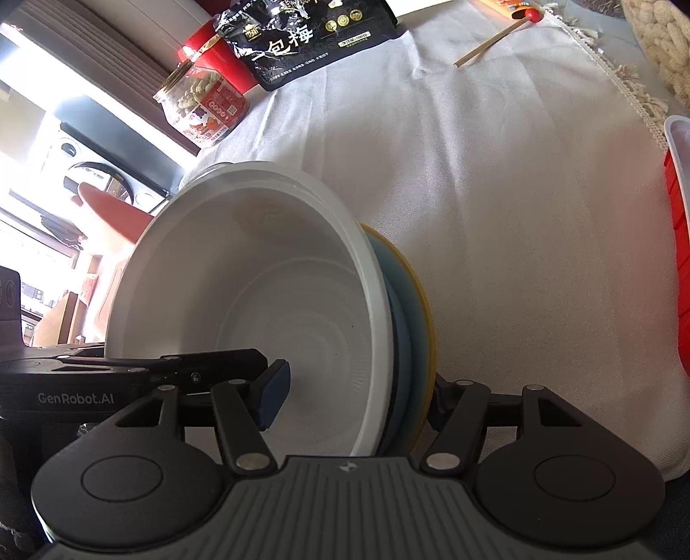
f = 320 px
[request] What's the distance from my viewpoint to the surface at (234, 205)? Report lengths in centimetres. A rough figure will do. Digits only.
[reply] 12
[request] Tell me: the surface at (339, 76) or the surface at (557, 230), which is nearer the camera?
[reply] surface at (557, 230)
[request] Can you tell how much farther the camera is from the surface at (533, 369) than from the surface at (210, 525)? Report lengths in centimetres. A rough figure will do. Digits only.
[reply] 11
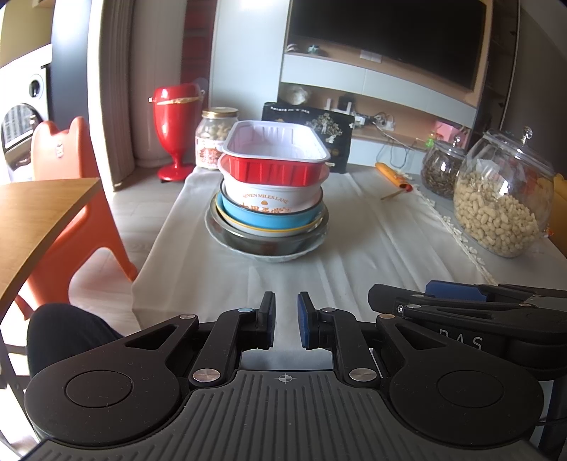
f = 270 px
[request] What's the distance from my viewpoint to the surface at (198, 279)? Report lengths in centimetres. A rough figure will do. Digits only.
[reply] 33
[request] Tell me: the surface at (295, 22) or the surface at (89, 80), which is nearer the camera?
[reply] surface at (89, 80)
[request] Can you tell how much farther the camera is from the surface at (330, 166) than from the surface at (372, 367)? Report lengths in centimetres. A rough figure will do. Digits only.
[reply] 62
